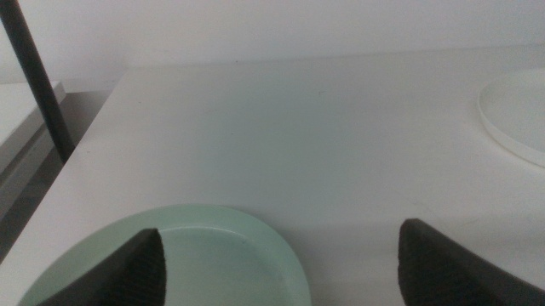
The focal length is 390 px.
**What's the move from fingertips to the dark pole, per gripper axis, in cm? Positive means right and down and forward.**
(-24.3, -5.9, +27.7)

